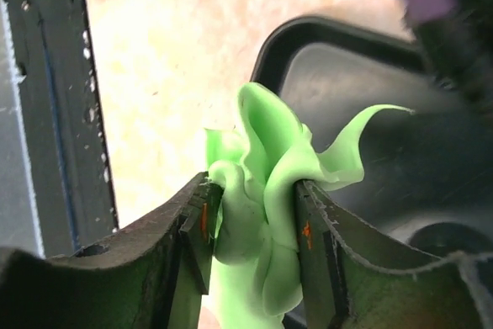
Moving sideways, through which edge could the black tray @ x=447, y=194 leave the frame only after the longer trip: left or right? left
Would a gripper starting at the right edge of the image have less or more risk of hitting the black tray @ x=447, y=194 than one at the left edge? more
